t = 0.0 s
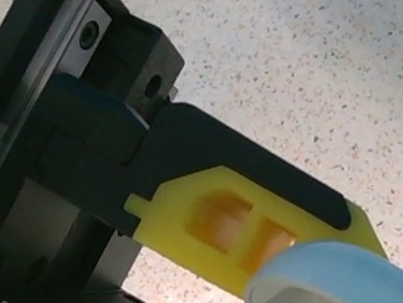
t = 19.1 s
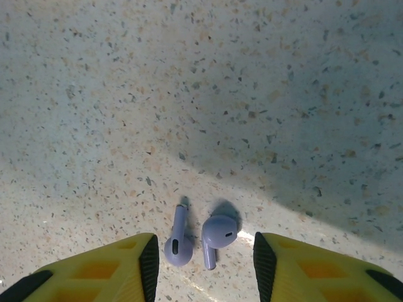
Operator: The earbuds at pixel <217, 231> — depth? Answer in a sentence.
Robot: The camera sees the earbuds at pixel <217, 231> at a depth of 4.4 inches.
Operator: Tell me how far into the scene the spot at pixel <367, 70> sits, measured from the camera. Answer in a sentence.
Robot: Looking through the camera, the spot at pixel <367, 70> is about 3.4 inches away.
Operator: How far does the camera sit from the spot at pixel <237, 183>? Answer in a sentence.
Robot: The scene depth at the spot at pixel <237, 183> is 4.5 inches.
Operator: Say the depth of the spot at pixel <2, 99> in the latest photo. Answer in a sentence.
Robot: As far as I can tell, the spot at pixel <2, 99> in the latest photo is 7.0 inches from the camera.
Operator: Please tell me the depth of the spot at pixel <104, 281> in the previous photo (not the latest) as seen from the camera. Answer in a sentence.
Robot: The spot at pixel <104, 281> in the previous photo (not the latest) is at a depth of 5.8 inches.
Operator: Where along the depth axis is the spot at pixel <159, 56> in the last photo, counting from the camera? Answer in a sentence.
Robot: Along the camera's viewing axis, the spot at pixel <159, 56> in the last photo is 4.6 inches out.
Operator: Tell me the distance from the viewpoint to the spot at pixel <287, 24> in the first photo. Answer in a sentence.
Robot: The spot at pixel <287, 24> in the first photo sits 16.9 inches from the camera.
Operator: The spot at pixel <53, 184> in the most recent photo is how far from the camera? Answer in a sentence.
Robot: The estimated depth of the spot at pixel <53, 184> in the most recent photo from the camera is 6.8 inches.
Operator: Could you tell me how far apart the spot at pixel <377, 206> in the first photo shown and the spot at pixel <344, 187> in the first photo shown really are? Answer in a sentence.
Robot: The spot at pixel <344, 187> in the first photo shown lies at a distance from the spot at pixel <377, 206> in the first photo shown of about 1.0 inches.
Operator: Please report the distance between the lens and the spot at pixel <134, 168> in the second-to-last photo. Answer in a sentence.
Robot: The depth of the spot at pixel <134, 168> in the second-to-last photo is 4.0 inches.
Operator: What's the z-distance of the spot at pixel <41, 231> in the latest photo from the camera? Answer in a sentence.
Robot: Along the camera's viewing axis, the spot at pixel <41, 231> in the latest photo is 7.5 inches out.
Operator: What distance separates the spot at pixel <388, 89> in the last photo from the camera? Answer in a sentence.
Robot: In camera coordinates, the spot at pixel <388, 89> in the last photo has a depth of 3.3 inches.
